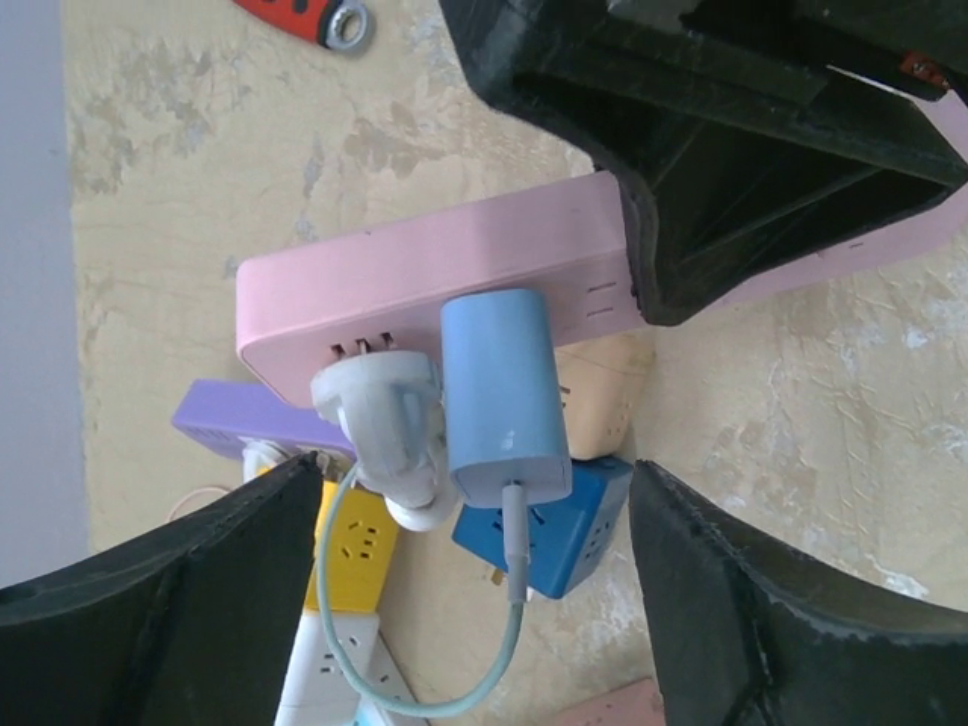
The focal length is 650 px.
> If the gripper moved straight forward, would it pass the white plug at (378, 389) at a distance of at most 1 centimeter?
No.
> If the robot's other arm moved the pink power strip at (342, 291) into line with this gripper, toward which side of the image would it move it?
Right.
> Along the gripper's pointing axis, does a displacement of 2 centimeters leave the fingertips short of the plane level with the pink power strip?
Yes.
